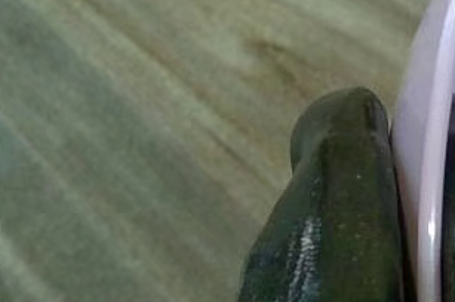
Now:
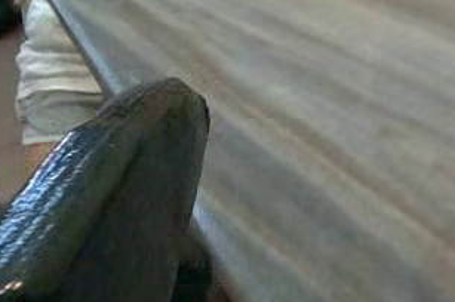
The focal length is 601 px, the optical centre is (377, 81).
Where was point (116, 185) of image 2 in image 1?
on the gripper
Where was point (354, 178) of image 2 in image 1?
[89, 5]
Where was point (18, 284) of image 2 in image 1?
out of view
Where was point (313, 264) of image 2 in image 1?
[5, 95]
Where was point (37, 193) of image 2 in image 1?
out of view
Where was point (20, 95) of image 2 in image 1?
out of view
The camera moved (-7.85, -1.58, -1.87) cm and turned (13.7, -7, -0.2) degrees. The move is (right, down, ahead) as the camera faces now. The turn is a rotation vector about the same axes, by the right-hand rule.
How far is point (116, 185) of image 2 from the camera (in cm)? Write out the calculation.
Same point in image 1: it moves with the camera, so can't triangulate
Depth ≈ 6.7 cm
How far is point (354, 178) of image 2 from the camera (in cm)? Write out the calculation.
Same point in image 1: (89, 5)
Lens distortion: small
Without the rotation = (89, 5) rotated by (-13.7, 7, 0.2) degrees = (175, 149)
Parallax in x = 175 − 354 = -179 px
Pixels from centre = 175 − 377 = -202 px
Depth = (focal length × move right − pixels from centre × move ahead) ÷ parallax = (601 × (-7.85) − (-202) × (-1.87)) ÷ (-179) = (-4717.85 − 377.74) ÷ (-179) = -5095.59 ÷ (-179) = 28.5 cm
